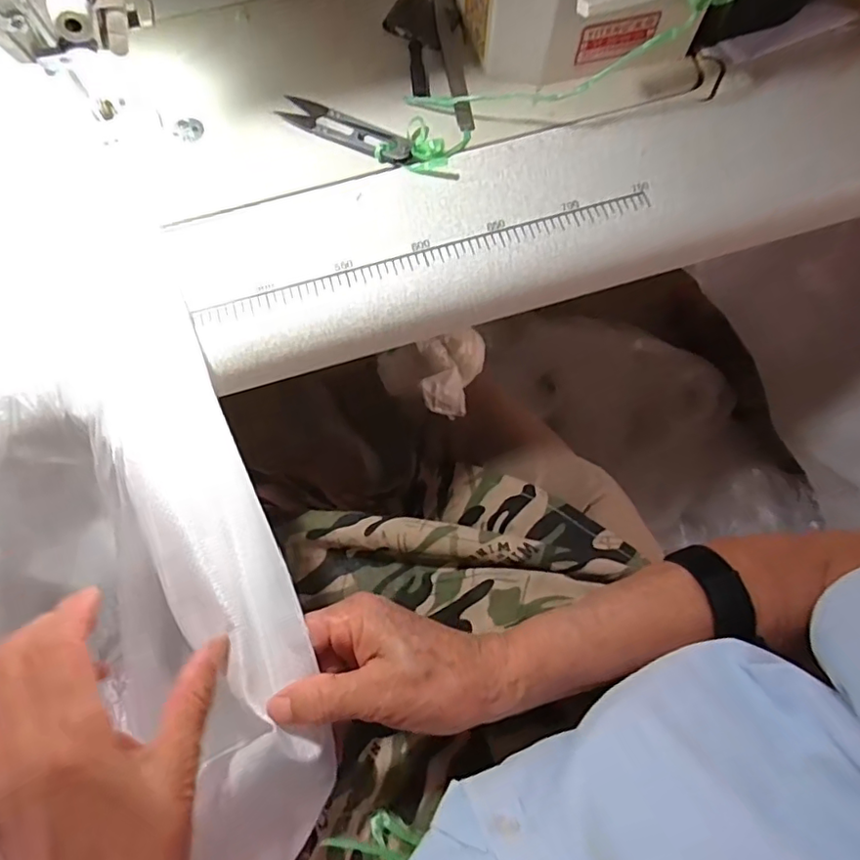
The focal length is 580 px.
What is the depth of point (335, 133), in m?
0.384
